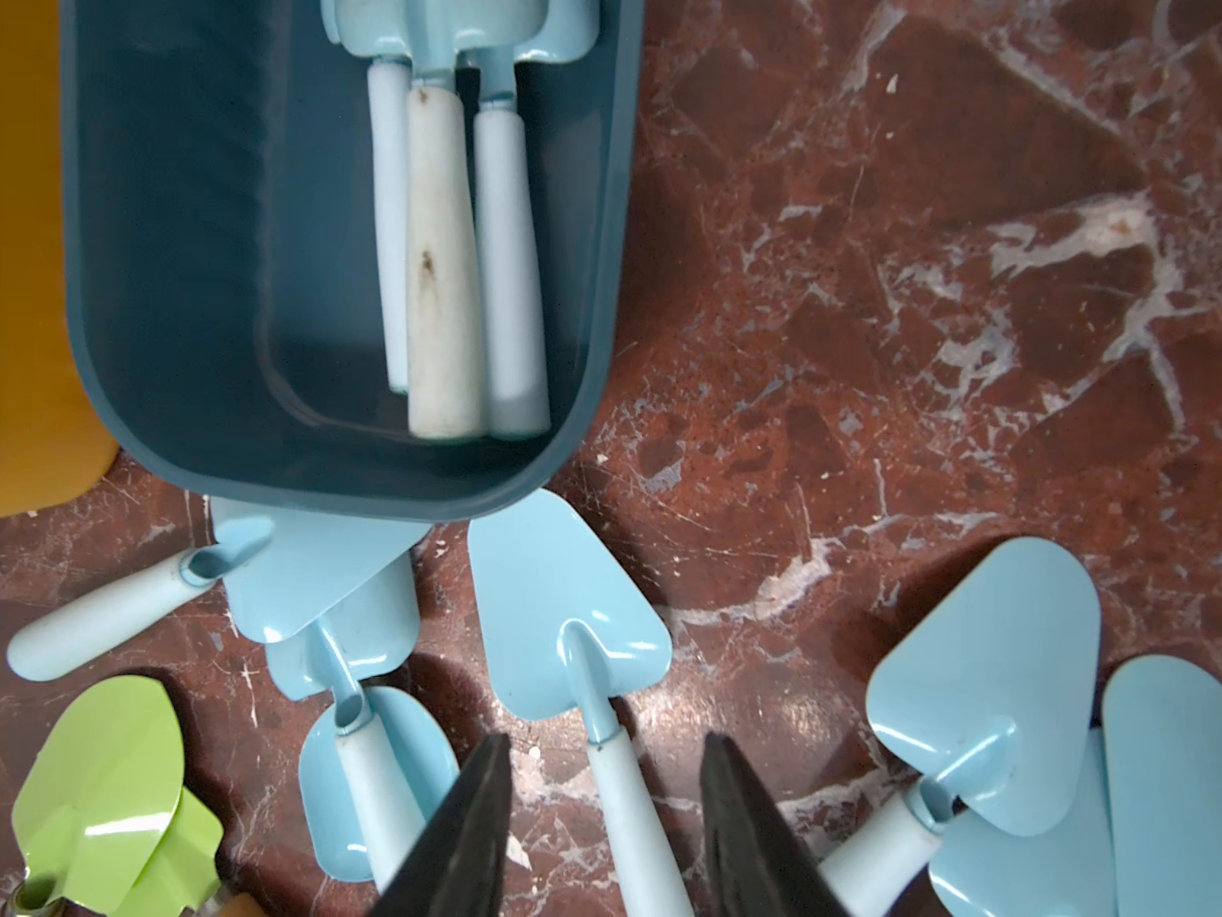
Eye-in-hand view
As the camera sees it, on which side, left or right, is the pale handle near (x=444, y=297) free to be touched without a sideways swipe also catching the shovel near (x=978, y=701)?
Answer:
Left
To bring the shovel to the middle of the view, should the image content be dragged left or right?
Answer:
Left
